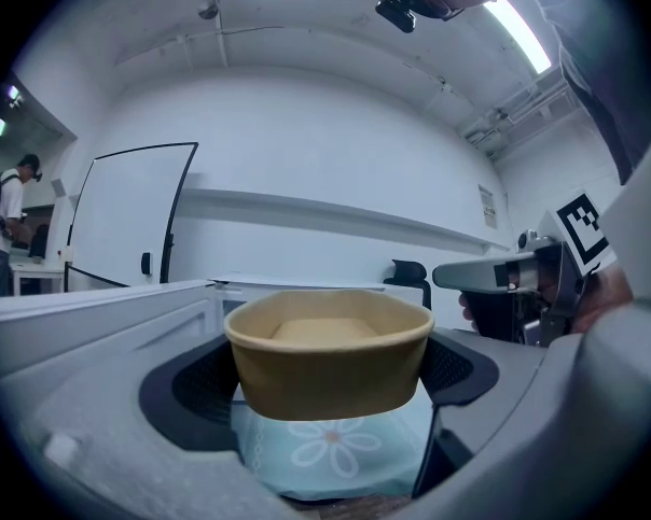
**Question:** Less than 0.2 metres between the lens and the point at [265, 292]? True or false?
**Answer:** False.

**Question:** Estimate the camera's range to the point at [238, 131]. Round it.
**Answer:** Approximately 0.91 metres.

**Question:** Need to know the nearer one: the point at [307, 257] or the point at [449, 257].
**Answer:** The point at [307, 257].

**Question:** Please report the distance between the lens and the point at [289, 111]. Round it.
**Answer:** Approximately 1.00 metres.

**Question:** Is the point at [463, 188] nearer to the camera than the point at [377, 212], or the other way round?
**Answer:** The point at [377, 212].

